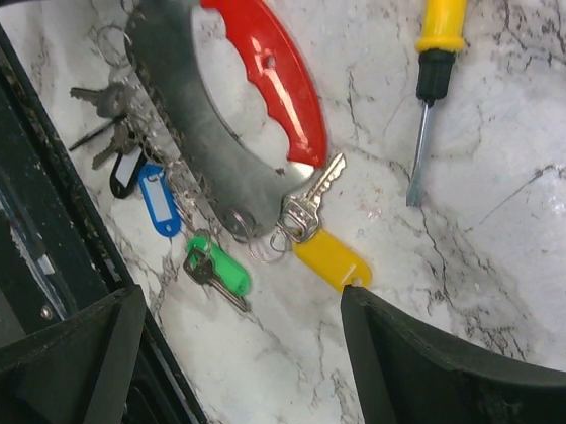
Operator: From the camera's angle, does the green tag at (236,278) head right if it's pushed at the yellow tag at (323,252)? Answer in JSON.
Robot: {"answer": "yes"}
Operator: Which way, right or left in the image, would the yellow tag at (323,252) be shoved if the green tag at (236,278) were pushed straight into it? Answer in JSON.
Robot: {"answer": "right"}
